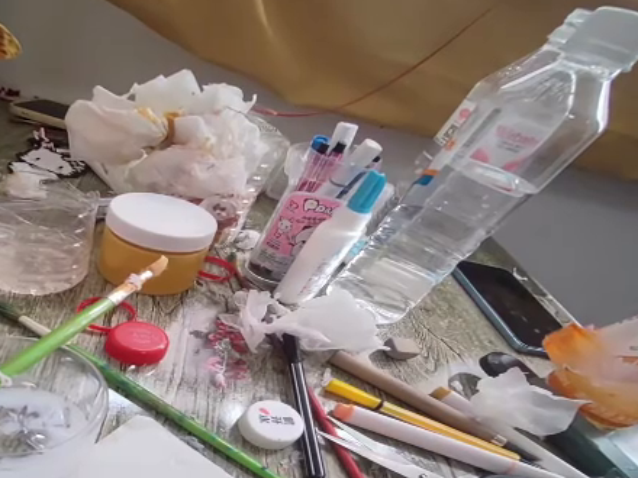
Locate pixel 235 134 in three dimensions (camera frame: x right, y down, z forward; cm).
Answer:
(-5.6, -8.4, 32.7)

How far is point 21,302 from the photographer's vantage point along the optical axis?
0.722 feet

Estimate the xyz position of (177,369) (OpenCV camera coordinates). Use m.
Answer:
(-0.070, 0.085, 0.216)

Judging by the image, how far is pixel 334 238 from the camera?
30.0cm

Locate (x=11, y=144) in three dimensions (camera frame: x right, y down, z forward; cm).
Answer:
(-27.0, -11.4, 41.1)

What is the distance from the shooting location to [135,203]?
0.268m

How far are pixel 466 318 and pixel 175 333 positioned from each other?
260 millimetres

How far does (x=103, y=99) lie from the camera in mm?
320

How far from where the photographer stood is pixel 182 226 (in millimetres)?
270

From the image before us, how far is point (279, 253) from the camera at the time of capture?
327 mm

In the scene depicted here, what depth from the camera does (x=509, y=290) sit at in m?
0.489

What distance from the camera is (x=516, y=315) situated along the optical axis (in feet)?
1.431

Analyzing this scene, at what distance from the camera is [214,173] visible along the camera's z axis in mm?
321
